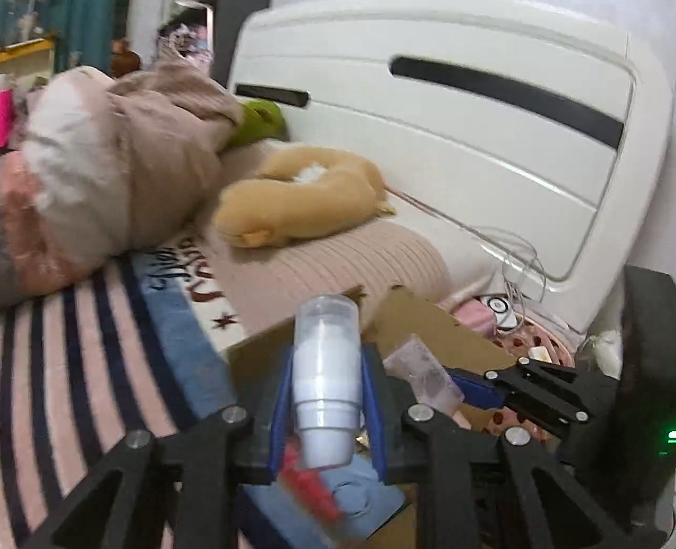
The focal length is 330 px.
the white headboard at <460, 121> camera depth:
562 mm.
the tan plush cushion at <307, 201> camera depth:
495 mm.
the open cardboard box at <439, 328> camera depth:
270 mm.
the rolled duvet at <64, 195> camera depth:
351 mm.
the spot at <512, 84> camera depth:
461 mm.
the spot at <191, 210> camera depth:
607 mm.
proximity winner the spot at <60, 263> vs the spot at <246, 71>:
The spot at <60, 263>.
spatial distance the white headboard at <460, 121> to the open cardboard box at <439, 328>:
483 mm.
